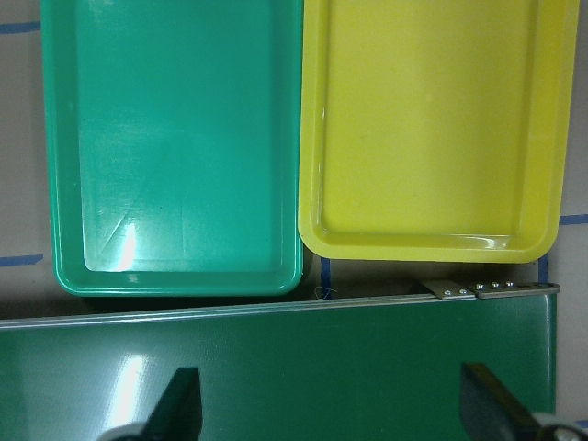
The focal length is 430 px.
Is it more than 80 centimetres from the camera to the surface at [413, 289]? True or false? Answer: false
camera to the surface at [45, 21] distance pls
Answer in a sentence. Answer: The distance between the camera and the surface at [45, 21] comes out to 40.4 centimetres.
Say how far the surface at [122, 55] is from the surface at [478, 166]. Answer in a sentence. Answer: From the surface at [122, 55] to the surface at [478, 166] it is 38.3 centimetres.
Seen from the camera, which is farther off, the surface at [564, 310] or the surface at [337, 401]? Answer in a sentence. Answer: In terms of distance to the camera, between the surface at [564, 310] and the surface at [337, 401] the larger belongs to the surface at [564, 310].
